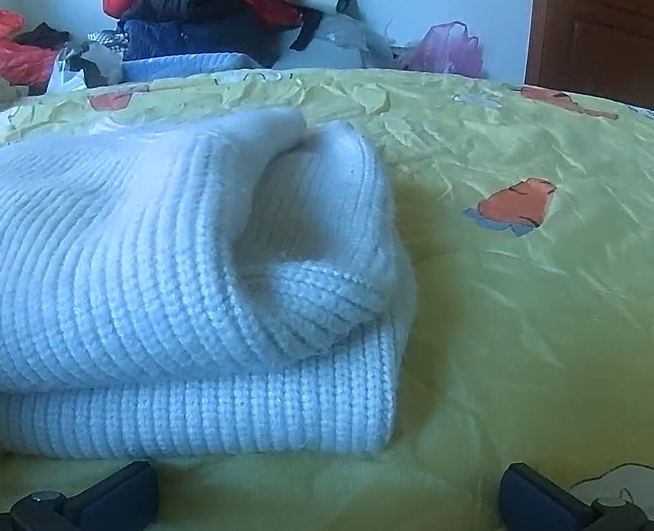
How far is it from the wrinkled yellow bedspread at (580, 315) over to the folded white knit sweater at (108, 294)?
That's roughly 18.8 centimetres.
How far is it from the spot at (445, 291) over to the spot at (142, 110)?
That's roughly 43.6 centimetres.
How far is it from the spot at (632, 343) over to the spot at (269, 455)?
That's roughly 15.5 centimetres.
How far is it from the spot at (299, 390) over to the spot at (331, 412)?
That's roughly 1.0 centimetres.
